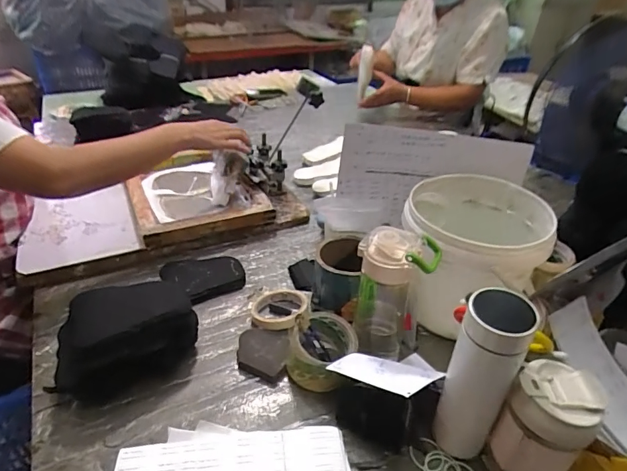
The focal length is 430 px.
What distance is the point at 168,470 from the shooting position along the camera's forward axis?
47.2 cm

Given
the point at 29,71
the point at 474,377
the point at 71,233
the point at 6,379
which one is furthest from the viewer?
the point at 29,71

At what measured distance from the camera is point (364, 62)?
51.84 inches

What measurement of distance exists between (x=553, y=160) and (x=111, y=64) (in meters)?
1.441

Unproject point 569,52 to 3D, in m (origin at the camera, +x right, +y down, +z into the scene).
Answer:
(0.582, -0.418, 0.969)

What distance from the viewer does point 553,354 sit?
46.9 centimetres

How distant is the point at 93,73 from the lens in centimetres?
200.7

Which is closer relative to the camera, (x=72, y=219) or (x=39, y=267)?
(x=39, y=267)

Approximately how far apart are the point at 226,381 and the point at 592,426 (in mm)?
435

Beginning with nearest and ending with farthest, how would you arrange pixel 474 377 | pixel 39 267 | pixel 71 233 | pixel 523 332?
1. pixel 523 332
2. pixel 474 377
3. pixel 39 267
4. pixel 71 233

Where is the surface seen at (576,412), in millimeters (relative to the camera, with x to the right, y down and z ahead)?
(251, 168, 406)

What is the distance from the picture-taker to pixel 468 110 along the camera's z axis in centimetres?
146.5

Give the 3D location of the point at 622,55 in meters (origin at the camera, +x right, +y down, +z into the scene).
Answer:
(0.726, -0.424, 1.002)

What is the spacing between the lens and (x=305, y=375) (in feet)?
1.875

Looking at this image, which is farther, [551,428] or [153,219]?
[153,219]

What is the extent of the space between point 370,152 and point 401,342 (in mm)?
316

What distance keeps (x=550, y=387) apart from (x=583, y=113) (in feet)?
3.275

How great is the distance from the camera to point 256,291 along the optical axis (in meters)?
0.742

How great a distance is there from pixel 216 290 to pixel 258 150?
0.431 m

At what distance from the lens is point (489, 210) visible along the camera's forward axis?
0.702 metres

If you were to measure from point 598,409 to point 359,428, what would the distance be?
26.5cm

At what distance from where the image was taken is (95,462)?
0.495m
